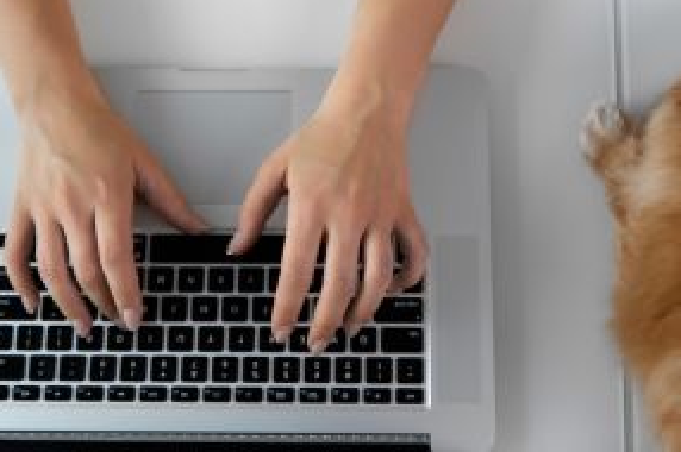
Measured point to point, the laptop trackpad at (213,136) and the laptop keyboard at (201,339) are 137 mm apart.
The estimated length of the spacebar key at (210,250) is 82 mm.
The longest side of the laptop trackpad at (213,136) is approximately 103 mm.
